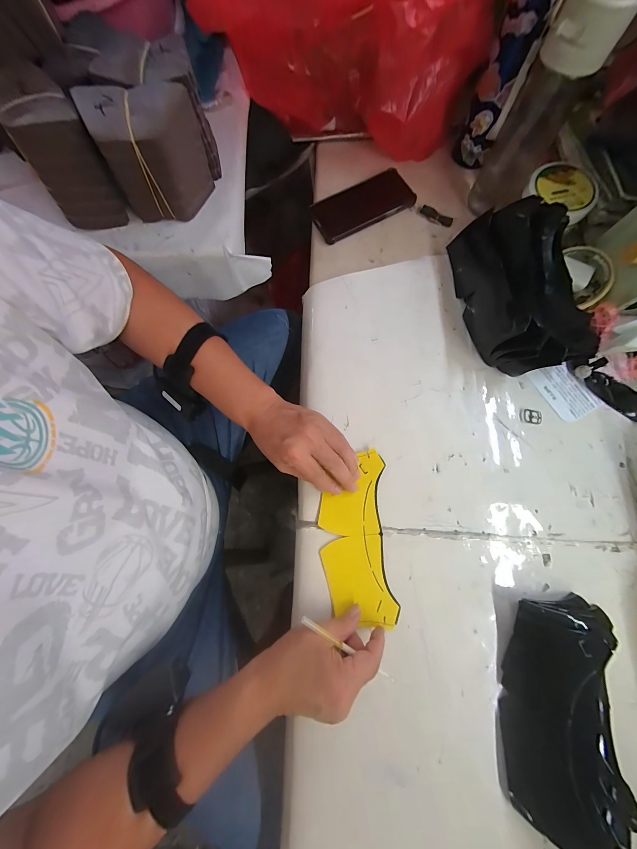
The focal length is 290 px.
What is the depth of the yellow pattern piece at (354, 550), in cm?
36.0
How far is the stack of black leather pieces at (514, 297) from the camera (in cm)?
38.8
